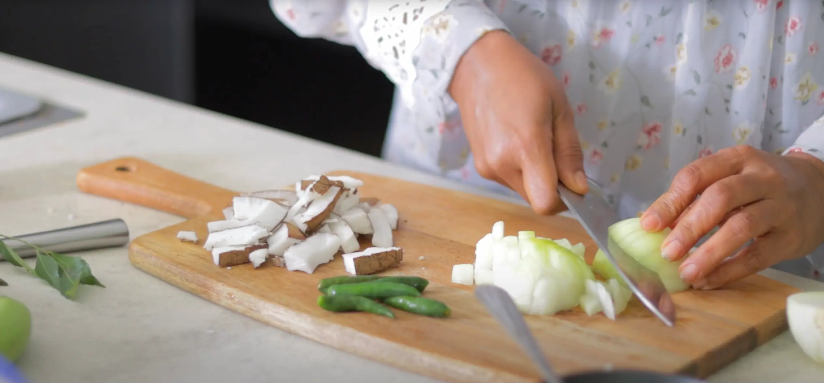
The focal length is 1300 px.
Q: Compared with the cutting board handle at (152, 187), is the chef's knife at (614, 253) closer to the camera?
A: Yes
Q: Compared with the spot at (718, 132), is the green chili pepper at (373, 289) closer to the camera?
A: Yes
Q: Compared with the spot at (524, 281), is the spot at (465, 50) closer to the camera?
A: No
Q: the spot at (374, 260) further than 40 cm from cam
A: Yes
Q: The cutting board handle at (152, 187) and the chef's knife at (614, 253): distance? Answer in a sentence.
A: The distance from the cutting board handle at (152, 187) to the chef's knife at (614, 253) is 41.4 cm.
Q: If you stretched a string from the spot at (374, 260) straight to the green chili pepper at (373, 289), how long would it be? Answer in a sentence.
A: The spot at (374, 260) and the green chili pepper at (373, 289) are 5.4 cm apart.
